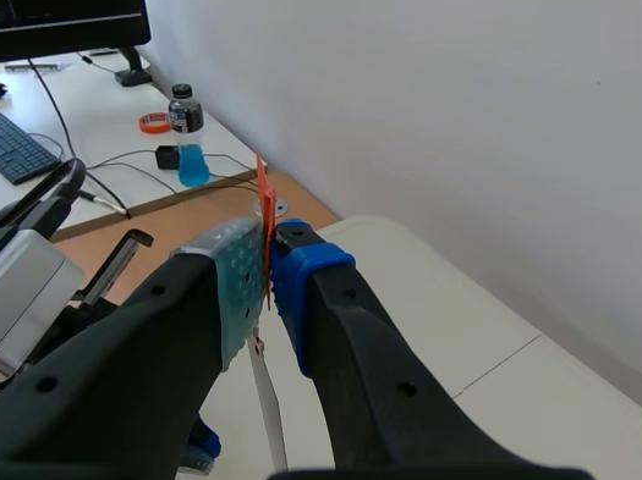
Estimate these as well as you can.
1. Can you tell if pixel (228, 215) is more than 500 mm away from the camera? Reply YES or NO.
YES
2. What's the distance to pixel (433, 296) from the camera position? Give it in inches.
~21.3 in
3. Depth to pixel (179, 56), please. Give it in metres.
~1.423 m
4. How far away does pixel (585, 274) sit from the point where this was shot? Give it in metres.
~0.595 m
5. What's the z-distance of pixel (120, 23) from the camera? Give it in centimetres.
~124.4 cm
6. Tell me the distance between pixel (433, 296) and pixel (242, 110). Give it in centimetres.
~83.8 cm
